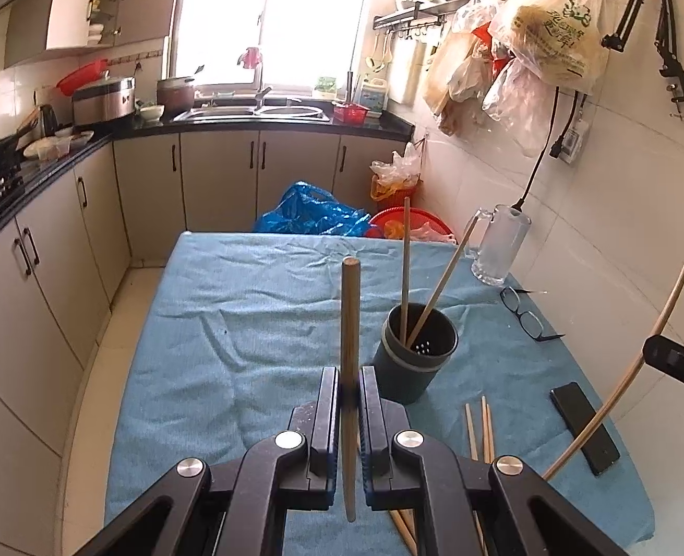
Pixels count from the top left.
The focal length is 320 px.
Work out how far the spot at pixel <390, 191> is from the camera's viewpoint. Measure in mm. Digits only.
1286
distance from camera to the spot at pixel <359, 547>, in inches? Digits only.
8.5
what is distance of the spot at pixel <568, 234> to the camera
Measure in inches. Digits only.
24.0
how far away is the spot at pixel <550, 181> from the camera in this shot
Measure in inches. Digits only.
25.7
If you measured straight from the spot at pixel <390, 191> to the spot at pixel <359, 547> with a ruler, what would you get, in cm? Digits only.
124.2
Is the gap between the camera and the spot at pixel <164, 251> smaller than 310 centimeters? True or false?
true
